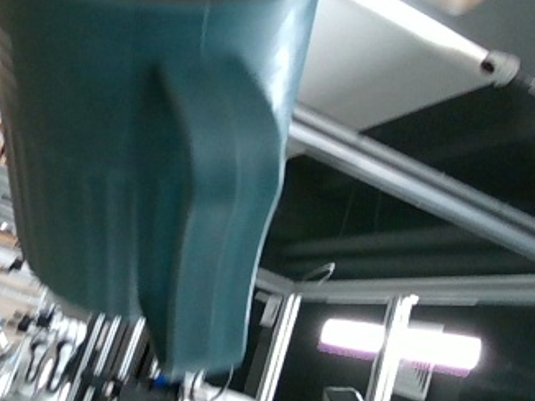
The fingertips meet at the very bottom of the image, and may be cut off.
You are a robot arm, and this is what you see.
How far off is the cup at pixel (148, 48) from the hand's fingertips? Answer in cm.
9.0 centimetres.

